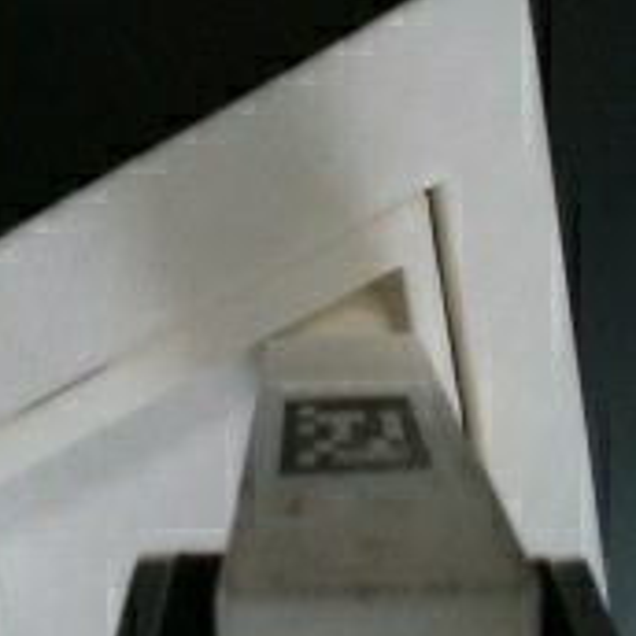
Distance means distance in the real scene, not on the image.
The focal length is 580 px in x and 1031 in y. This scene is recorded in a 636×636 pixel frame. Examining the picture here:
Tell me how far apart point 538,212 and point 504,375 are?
0.064 ft

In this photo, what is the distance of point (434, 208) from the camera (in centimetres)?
11.5

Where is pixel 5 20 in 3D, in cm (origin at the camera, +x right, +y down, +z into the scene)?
(-7.4, -3.9, 13.7)

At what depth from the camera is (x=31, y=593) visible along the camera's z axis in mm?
156

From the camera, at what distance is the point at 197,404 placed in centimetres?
14.8

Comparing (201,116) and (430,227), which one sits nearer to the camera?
(430,227)

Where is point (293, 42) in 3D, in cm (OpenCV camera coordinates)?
(-0.6, -3.7, 13.6)

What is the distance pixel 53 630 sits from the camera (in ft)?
0.52

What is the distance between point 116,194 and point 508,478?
0.09 metres

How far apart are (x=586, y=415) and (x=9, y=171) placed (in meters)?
0.15

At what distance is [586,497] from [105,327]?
0.331 ft

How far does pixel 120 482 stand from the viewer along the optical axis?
0.496 feet

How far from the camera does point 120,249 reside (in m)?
0.12

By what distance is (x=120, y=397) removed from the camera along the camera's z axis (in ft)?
0.40

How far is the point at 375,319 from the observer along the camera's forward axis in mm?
125

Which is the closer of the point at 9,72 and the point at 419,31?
the point at 419,31

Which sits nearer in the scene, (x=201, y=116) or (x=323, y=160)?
(x=323, y=160)

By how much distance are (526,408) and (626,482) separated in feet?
0.17

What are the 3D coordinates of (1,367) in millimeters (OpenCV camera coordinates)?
(-65, 6, 121)

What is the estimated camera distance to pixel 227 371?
146 mm

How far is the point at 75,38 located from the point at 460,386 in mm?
99
